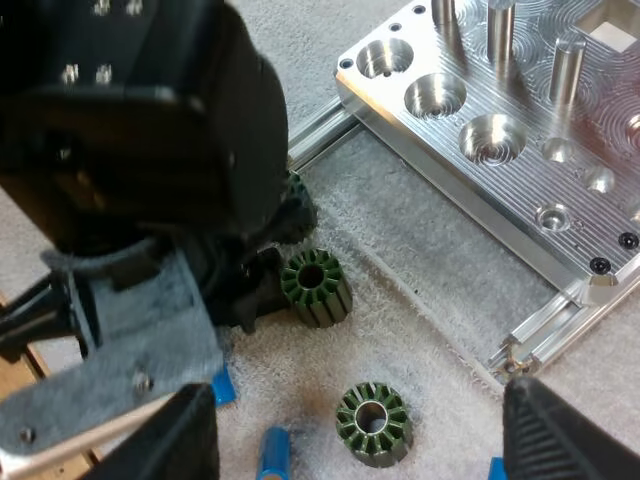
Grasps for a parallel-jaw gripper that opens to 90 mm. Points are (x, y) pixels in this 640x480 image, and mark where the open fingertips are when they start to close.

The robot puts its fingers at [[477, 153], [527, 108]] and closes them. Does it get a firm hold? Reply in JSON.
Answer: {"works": false, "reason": "misses"}

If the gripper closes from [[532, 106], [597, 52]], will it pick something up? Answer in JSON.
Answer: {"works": true}

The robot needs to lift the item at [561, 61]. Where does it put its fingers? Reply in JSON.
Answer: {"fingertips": [[538, 99], [588, 57]]}

